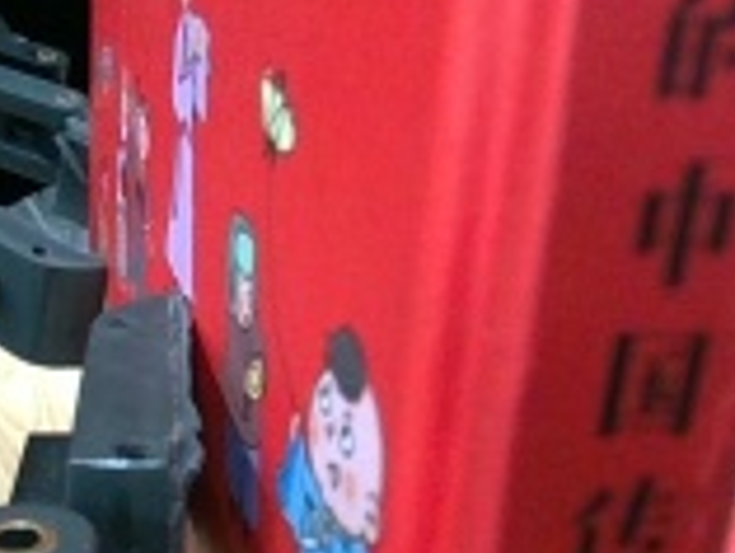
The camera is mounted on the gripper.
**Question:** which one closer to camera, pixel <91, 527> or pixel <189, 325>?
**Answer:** Pixel <91, 527>

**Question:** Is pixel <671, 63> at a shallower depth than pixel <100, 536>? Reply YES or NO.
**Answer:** YES

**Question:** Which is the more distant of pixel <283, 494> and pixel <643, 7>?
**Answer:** Pixel <283, 494>

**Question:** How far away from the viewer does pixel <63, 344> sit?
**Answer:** 7.0 inches

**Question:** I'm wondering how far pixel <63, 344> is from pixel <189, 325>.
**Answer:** 3.6 inches

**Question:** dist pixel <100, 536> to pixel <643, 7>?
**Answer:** 2.1 inches

